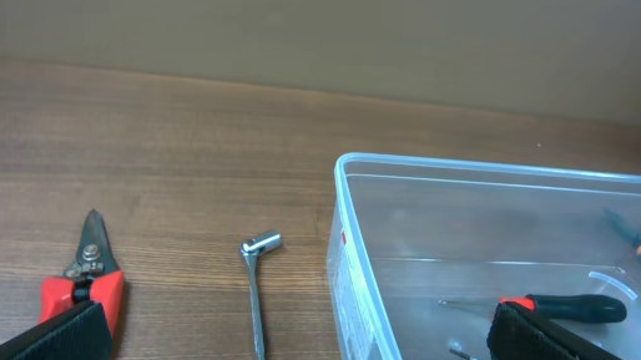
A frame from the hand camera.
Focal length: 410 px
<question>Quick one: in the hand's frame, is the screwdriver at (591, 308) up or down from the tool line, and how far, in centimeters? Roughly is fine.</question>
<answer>Down: 16 cm</answer>
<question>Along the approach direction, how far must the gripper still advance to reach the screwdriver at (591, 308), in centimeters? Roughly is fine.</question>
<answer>~16 cm</answer>
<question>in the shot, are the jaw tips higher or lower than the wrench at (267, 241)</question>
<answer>Lower</answer>
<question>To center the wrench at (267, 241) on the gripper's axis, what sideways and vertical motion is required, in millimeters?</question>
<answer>Left: 28 mm, down: 117 mm</answer>
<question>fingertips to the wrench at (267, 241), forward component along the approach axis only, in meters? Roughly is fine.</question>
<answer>~0.20 m</answer>
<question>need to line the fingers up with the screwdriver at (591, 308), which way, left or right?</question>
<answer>Right</answer>
